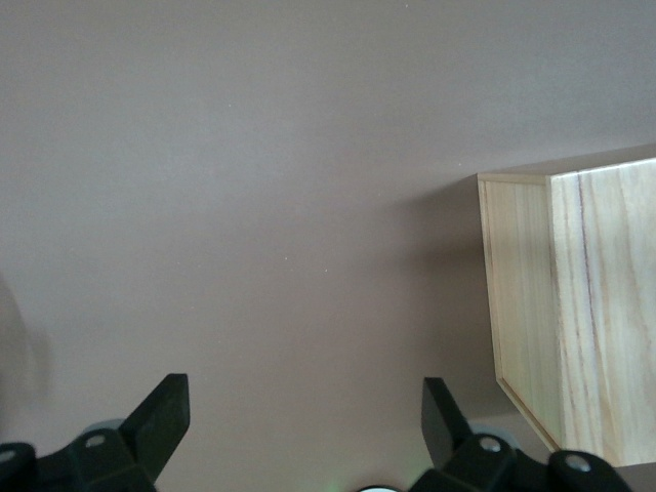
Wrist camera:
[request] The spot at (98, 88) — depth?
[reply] 58 cm.
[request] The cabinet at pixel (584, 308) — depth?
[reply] 42 cm.
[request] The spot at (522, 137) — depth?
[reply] 59 cm.
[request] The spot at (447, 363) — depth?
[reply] 66 cm.
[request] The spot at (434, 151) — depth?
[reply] 59 cm.
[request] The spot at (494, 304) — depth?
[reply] 62 cm.
